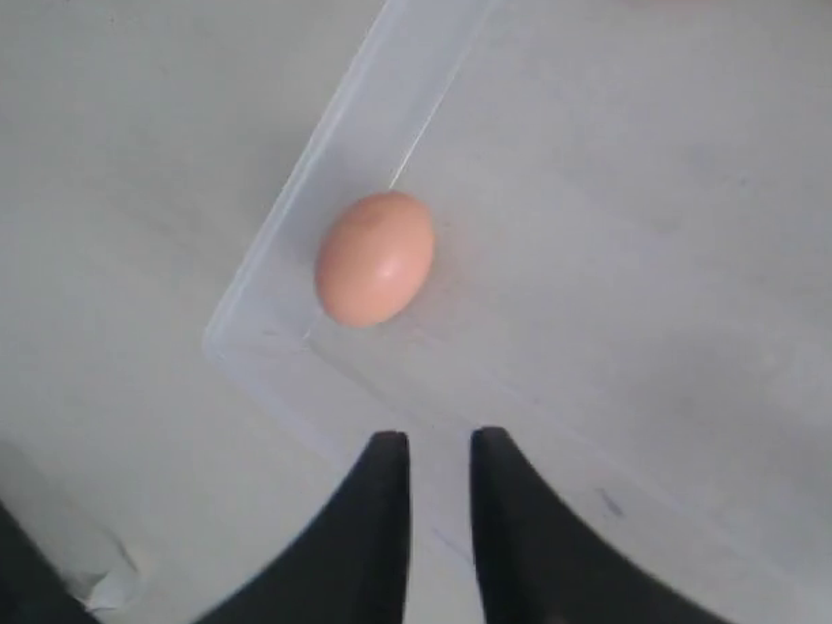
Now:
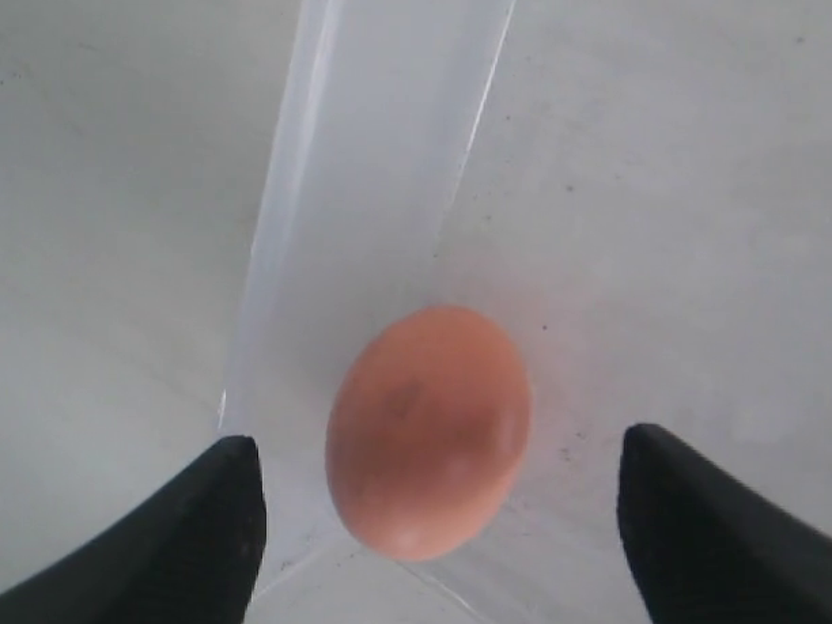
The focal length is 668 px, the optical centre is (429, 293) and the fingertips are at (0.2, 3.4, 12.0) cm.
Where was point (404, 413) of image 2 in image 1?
[370, 228]
